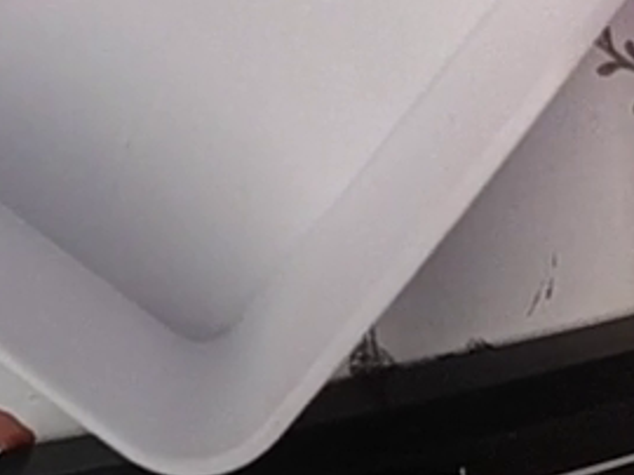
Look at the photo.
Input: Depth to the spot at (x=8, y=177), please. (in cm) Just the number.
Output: 10.1
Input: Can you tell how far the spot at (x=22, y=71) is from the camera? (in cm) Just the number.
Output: 9.9
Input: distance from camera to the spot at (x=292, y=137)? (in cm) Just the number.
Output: 10.4
